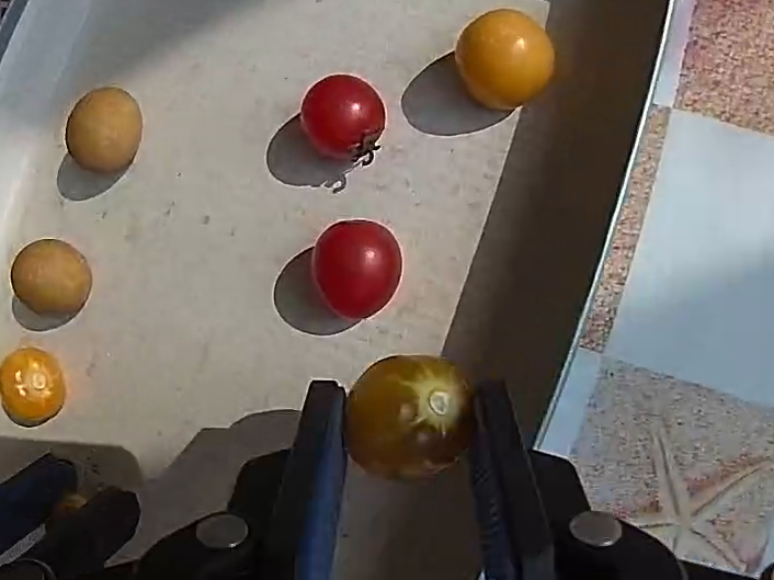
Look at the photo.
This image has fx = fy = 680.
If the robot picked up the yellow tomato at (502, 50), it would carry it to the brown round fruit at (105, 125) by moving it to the left in the frame.
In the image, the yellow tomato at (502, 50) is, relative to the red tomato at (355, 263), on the right.
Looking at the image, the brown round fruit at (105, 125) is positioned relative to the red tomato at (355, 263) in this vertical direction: up.
